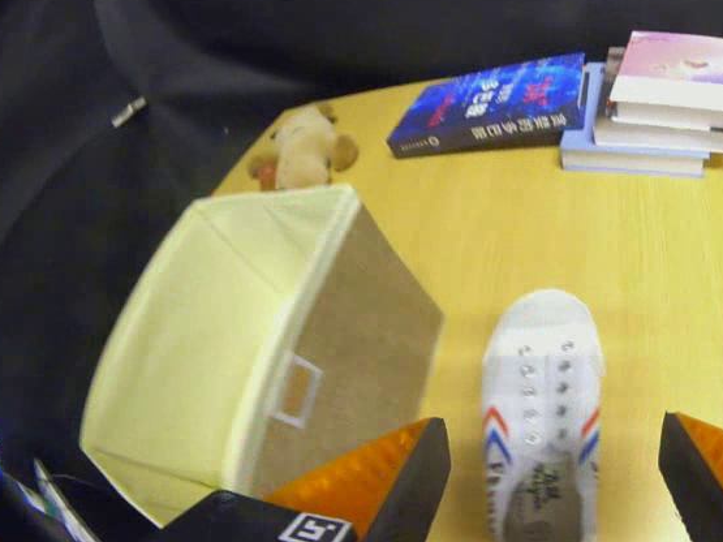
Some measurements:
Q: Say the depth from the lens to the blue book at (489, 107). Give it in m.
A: 0.479 m
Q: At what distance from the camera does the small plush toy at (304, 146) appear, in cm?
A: 62.0 cm
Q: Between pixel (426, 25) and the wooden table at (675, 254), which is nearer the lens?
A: The wooden table at (675, 254)
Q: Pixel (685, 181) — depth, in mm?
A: 342 mm
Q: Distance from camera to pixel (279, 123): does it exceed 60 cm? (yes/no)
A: Yes
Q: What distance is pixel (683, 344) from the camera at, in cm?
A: 25.1 cm
